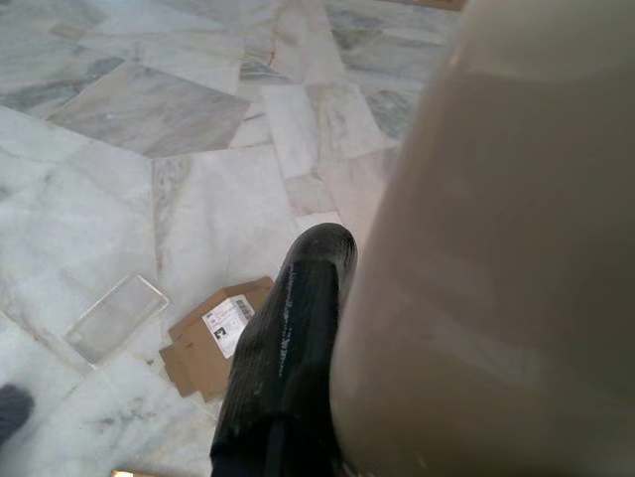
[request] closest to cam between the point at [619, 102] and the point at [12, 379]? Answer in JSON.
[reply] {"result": "point at [619, 102]"}
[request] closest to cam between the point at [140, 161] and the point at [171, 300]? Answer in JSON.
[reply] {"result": "point at [171, 300]"}
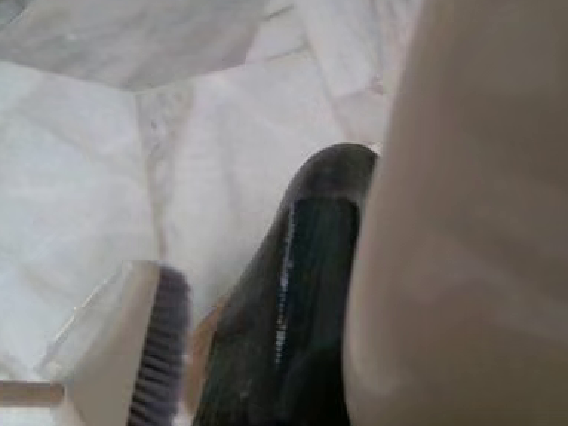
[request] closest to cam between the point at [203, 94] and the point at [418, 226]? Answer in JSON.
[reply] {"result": "point at [418, 226]"}
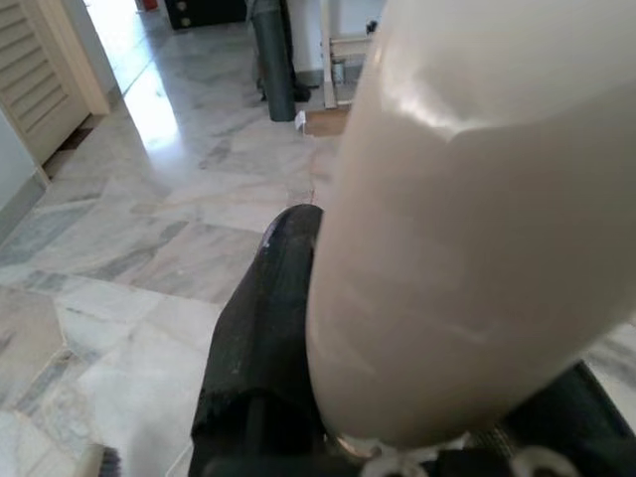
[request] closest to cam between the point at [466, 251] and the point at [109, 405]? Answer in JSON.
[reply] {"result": "point at [466, 251]"}
